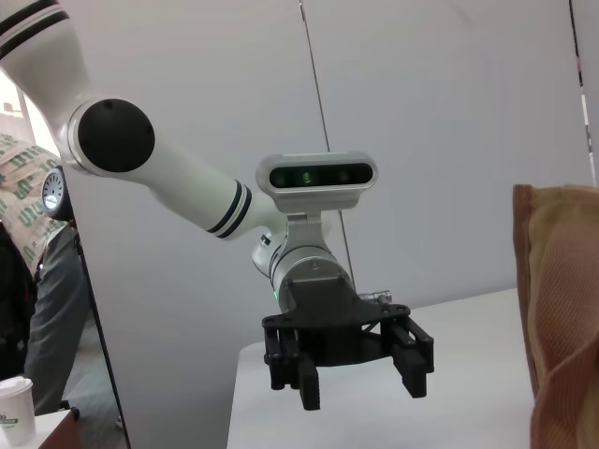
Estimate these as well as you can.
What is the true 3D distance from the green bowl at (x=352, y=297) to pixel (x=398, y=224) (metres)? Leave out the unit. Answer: Not in view
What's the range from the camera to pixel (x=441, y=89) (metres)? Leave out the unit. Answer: 0.875
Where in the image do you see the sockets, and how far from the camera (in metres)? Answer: Not in this picture
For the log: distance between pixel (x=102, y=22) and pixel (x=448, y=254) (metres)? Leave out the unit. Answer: 0.626
